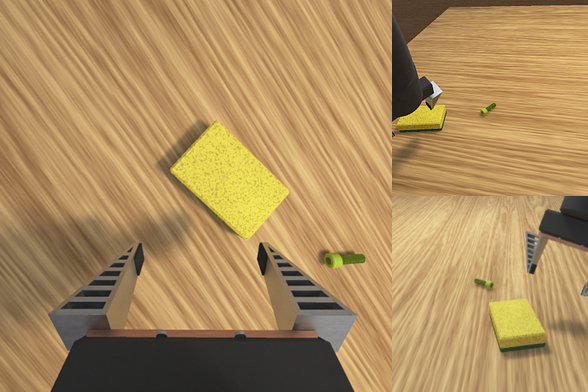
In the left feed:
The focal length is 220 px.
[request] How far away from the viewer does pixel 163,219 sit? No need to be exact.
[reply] 22cm
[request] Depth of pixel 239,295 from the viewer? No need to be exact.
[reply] 23cm
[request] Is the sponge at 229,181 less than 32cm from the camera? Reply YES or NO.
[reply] YES
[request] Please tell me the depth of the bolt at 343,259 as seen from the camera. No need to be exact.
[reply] 23cm
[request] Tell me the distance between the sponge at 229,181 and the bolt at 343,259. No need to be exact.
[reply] 15cm
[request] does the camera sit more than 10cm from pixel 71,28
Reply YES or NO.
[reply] YES
